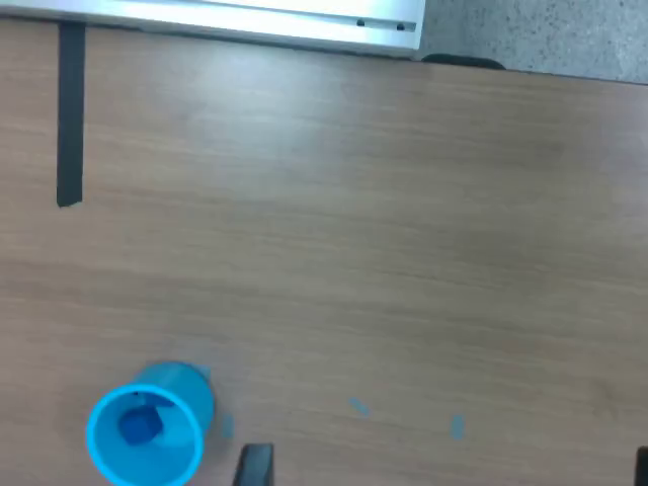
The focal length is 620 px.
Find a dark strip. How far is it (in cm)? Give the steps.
Pixel: (70, 113)
Opposite edges: (58, 114), (84, 115)
Apparent size = √((84 - 58)² + (115 - 114)²) = 26 px
Actual size ≈ 2.3 cm
Distance = focal length · actual size / apparent size = 620 · 2.3 / 26 = 54.8 cm
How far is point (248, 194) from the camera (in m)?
0.549
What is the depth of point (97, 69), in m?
0.536
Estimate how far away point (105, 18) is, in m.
0.488
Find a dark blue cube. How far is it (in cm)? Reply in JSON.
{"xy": [140, 426], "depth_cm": 56.3}
